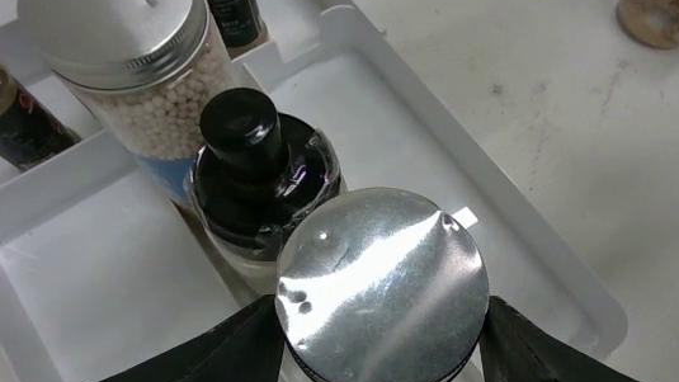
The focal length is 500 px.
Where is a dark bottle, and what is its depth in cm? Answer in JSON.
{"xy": [263, 170], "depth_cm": 16.6}
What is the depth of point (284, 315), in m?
0.122
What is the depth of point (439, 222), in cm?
13.5
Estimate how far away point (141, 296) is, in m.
0.284
